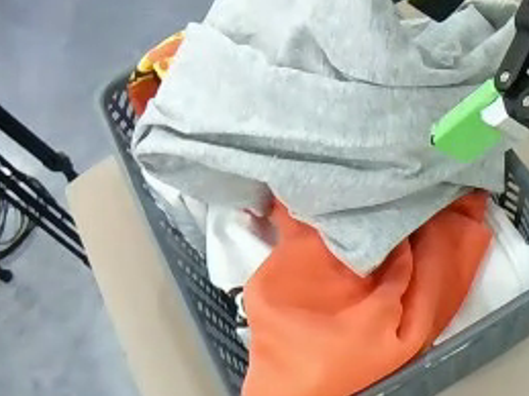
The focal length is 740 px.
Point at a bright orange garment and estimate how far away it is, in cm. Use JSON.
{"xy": [333, 331], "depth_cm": 38.7}
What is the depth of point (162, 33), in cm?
190.3
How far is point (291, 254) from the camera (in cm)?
41.0
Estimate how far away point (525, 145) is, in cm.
58.2
